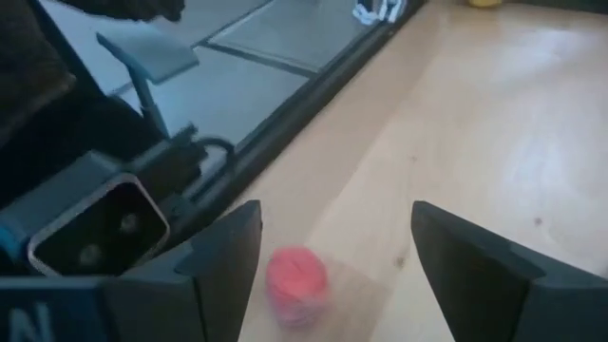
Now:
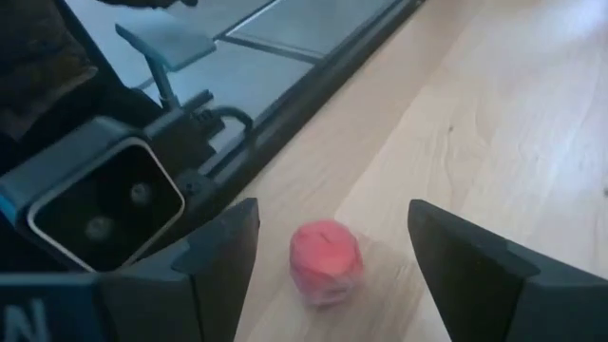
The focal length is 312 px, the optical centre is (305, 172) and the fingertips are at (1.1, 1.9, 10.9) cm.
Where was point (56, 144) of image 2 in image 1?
[52, 179]
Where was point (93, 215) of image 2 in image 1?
[86, 244]
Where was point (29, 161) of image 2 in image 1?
[27, 195]
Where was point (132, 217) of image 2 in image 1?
[120, 244]
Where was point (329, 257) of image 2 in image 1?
[299, 281]
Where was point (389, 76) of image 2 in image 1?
[362, 104]
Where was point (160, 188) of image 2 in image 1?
[146, 218]
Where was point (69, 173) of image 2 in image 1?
[67, 208]
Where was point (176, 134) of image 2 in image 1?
[162, 164]
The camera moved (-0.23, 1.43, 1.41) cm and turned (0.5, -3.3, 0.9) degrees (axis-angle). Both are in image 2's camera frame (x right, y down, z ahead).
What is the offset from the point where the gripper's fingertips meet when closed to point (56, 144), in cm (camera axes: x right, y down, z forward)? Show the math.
Same point in image 1: (52, 179)
Lens distortion: small
Corrected for the turn = (52, 179) rotated by (-0.5, 3.3, -0.9) degrees = (81, 185)
Shift in y = 185 − 144 = 41 px
Pixels from centre = 185 − 172 = 13 px
Depth = (focal length × move down − pixels from centre × move ahead) ÷ shift = (312 × 1.43 − 13 × 1.41) ÷ 41 = (446.16 − 18.33) ÷ 41 = 427.83 ÷ 41 = 10.4 cm
Right of the camera = (x − centre x) × depth ÷ focal length = (56 − 305) × 10.4 ÷ 312 = -8.3 cm
Down from the camera = (y − centre y) × depth ÷ focal length = (144 − 172) × 10.4 ÷ 312 = -0.9 cm
From the fingertips = (right, down, depth) − fingertips = (-8.3, -0.9, 10.4) − (1.1, 1.9, 10.9) = (-9.4, -2.8, -0.5) cm
Between the fingers? no
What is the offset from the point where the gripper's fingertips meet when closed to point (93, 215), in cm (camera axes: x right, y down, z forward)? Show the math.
Same point in image 1: (86, 244)
Lens distortion: small
Corrected for the turn = (86, 244) rotated by (-0.5, 3.3, -0.9) degrees = (113, 247)
Shift in y = 247 − 215 = 32 px
Pixels from centre = 247 − 172 = 75 px
Depth = (focal length × move down − pixels from centre × move ahead) ÷ shift = (312 × 1.43 − 75 × 1.41) ÷ 32 = (446.16 − 105.75) ÷ 32 = 340.41 ÷ 32 = 10.6 cm
Right of the camera = (x − centre x) × depth ÷ focal length = (93 − 305) × 10.6 ÷ 312 = -7.2 cm
Down from the camera = (y − centre y) × depth ÷ focal length = (215 − 172) × 10.6 ÷ 312 = 1.5 cm
From the fingertips = (right, down, depth) − fingertips = (-7.2, 1.5, 10.6) − (1.1, 1.9, 10.9) = (-8.3, -0.4, -0.3) cm
Between the fingers? no
